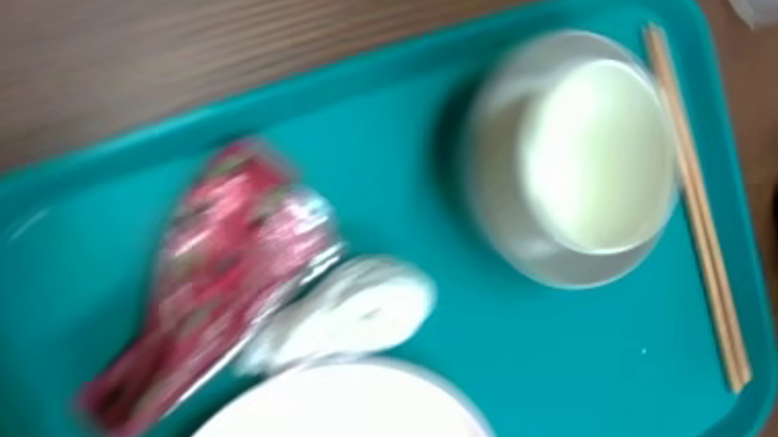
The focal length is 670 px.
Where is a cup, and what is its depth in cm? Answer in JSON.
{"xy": [601, 153], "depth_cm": 27.2}
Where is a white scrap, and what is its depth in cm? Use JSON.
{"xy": [351, 312], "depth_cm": 28.3}
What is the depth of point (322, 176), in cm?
30.7
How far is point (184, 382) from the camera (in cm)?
26.6
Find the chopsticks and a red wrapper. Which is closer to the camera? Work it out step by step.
Chopsticks: at (696, 209), depth ≈ 41.8 cm
Red wrapper: at (209, 281), depth ≈ 27.1 cm
Compare the depths: 27.1 < 41.8
Answer: red wrapper
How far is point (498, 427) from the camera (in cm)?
36.8
